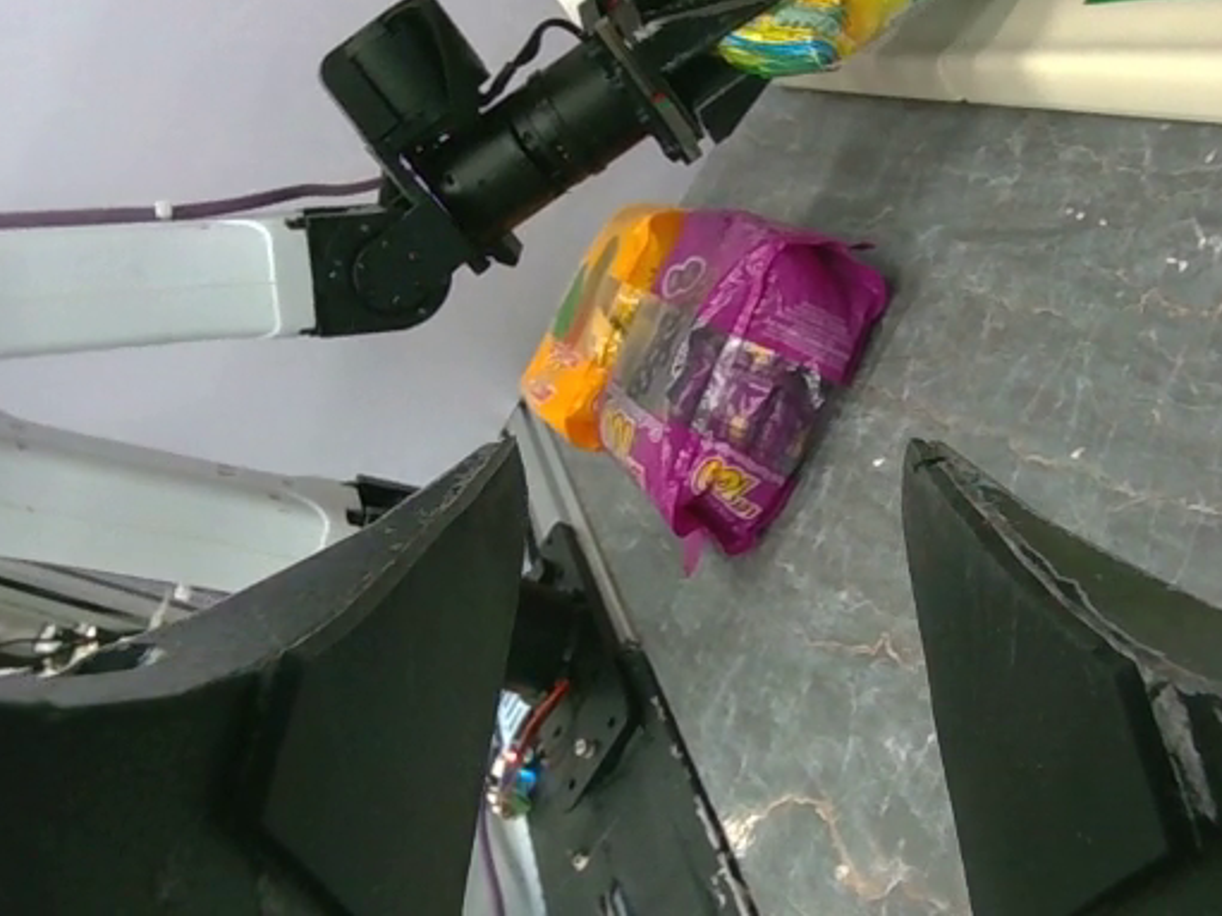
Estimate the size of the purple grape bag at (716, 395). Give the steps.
Real size ≈ 14.3 cm
Edges: (658, 509), (801, 230)
Apparent size = √((801 − 658)² + (509 − 230)²) = 314 px
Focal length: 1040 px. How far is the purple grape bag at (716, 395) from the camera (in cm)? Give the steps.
Depth = focal length × real size / apparent size = 1040 × 14.3 / 314 = 47.4 cm
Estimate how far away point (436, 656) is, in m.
0.10
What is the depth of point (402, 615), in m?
0.09
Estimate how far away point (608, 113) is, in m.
0.49
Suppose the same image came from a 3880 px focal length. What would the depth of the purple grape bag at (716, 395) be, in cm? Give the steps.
Depth = focal length × real size / apparent size = 3880 × 14.3 / 314 = 176.7 cm
